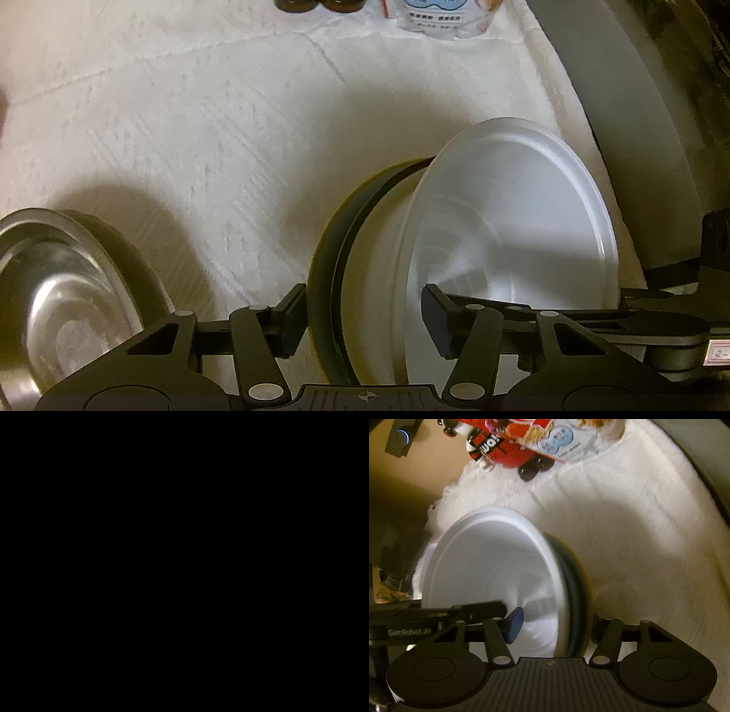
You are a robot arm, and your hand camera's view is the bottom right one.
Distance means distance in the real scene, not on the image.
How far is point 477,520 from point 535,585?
0.073 meters

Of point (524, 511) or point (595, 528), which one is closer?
point (595, 528)

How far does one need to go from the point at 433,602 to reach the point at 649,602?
19.6cm

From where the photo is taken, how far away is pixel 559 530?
22.2 cm

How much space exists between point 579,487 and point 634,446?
111 mm

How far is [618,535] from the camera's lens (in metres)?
0.167

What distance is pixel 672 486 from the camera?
130 mm

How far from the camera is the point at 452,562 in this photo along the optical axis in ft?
0.440

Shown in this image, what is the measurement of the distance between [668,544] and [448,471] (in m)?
0.546

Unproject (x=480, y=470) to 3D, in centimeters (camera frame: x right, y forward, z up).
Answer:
(-18.5, 35.2, 26.9)

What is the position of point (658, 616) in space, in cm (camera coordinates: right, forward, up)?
(9.4, 12.3, -3.8)

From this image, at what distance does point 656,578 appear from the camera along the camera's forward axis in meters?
0.131

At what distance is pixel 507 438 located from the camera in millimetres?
193

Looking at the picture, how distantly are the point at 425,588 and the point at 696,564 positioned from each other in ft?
0.795

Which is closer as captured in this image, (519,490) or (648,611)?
(648,611)

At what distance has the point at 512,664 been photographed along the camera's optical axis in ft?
0.178

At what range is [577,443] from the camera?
19.0 cm

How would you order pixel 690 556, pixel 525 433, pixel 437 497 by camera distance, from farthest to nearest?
pixel 437 497
pixel 525 433
pixel 690 556

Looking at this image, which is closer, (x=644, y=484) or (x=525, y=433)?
(x=644, y=484)

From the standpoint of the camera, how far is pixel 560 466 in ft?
0.844

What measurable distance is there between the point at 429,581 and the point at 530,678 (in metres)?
0.132

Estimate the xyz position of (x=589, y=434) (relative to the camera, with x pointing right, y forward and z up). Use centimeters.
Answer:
(5.5, 17.6, 19.9)

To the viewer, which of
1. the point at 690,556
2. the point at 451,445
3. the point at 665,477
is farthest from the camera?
the point at 451,445
